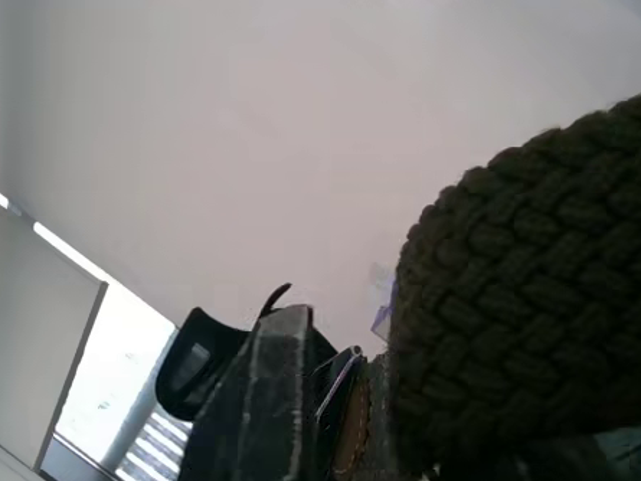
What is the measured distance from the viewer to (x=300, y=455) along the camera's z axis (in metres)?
0.06

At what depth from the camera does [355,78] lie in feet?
3.42

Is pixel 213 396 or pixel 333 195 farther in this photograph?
pixel 333 195

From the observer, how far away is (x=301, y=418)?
6.5cm

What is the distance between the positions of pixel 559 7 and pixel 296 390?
2.907ft

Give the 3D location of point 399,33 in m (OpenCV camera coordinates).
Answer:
(0.133, -0.347, 0.957)

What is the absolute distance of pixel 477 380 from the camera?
6.5 centimetres

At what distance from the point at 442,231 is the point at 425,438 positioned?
0.03m

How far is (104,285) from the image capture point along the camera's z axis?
5.609 feet

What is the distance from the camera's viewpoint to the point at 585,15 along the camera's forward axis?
79.1 cm

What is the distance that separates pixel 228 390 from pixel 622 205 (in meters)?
0.05

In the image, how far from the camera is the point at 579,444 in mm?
64

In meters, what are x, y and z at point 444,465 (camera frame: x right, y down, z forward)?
(0.015, 0.028, 0.069)

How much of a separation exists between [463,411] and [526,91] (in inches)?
36.39

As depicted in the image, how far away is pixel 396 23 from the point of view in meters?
0.95

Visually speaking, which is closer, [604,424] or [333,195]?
[604,424]

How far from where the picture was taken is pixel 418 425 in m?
0.07

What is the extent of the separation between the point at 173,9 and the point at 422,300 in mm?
1191

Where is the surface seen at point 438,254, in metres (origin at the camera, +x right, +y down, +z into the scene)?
(0.015, 0.002, 0.072)
